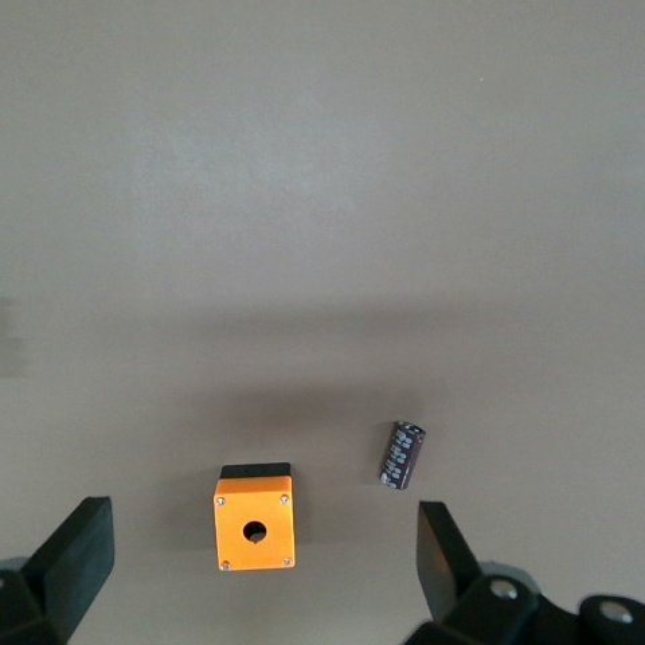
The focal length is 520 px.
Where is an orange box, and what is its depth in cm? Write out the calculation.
Location: (254, 524)
Edge pixels: (251, 466), (256, 569)
Span in the image = sqrt((256 - 251)^2 + (569 - 466)^2) = 103 px
True span: about 9.6 cm
Depth = focal length * true span / span in the image = 520 * 9.6 / 103 = 48.5 cm
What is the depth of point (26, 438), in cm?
52.4
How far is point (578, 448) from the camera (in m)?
0.550
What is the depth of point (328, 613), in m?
0.577
